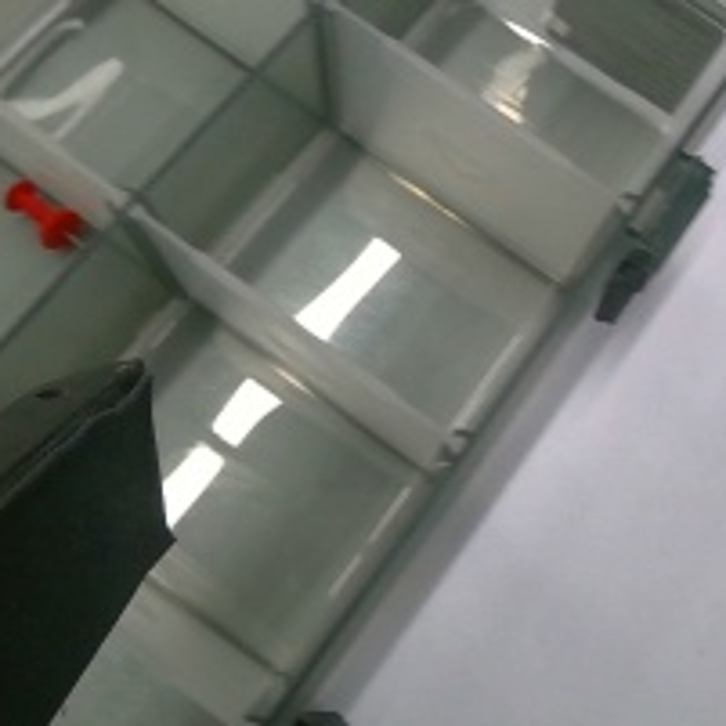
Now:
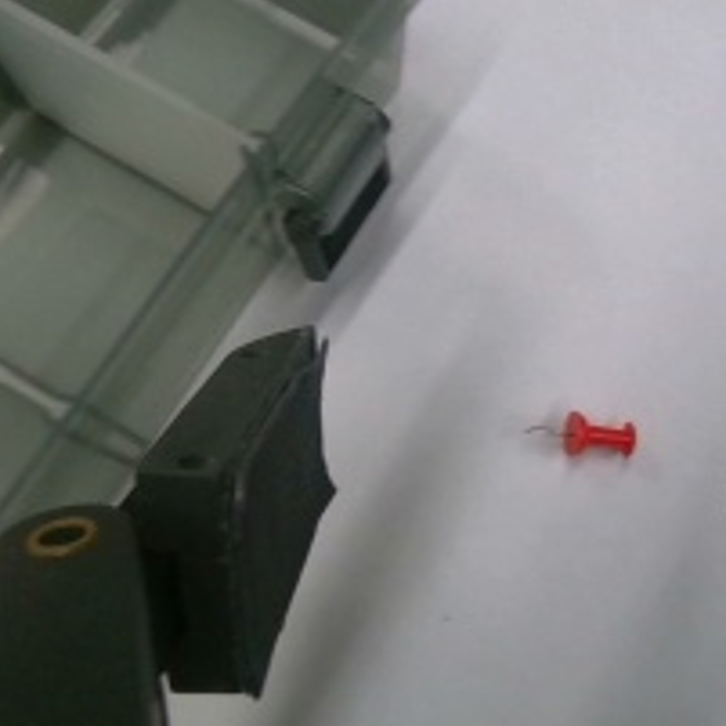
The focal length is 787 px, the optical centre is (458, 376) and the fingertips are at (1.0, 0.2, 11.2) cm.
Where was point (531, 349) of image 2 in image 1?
out of view
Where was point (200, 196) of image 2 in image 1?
[528, 240]
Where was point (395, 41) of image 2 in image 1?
out of view
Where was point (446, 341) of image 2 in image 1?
[710, 388]
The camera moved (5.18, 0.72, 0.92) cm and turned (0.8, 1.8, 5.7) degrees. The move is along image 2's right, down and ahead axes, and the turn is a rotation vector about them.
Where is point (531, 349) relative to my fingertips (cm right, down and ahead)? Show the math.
In image 1: out of view, so can't triangulate
Estimated depth ≈ 16.4 cm
Right of the camera = (x - centre x) * depth / focal length = (531 - 458) * 16.4 / 787 = 1.5 cm
Down from the camera = (y - centre y) * depth / focal length = (349 - 376) * 16.4 / 787 = -0.6 cm
Offset = (right, down, depth) - fingertips = (1.5, -0.6, 16.4) - (1.0, 0.2, 11.2) = (0.5, -0.8, 5.2) cm
If I closed now, would that point be between the fingertips? no
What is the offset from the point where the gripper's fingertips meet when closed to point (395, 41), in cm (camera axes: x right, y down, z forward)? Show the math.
In image 1: out of view, so can't triangulate
Estimated depth ≈ 14.0 cm
Right of the camera = (x - centre x) * depth / focal length = (395 - 458) * 14.0 / 787 = -1.1 cm
Down from the camera = (y - centre y) * depth / focal length = (41 - 376) * 14.0 / 787 = -6.0 cm
Offset = (right, down, depth) - fingertips = (-1.1, -6.0, 14.0) - (1.0, 0.2, 11.2) = (-2.1, -6.2, 2.8) cm
If I closed now, would that point be between the fingertips? no
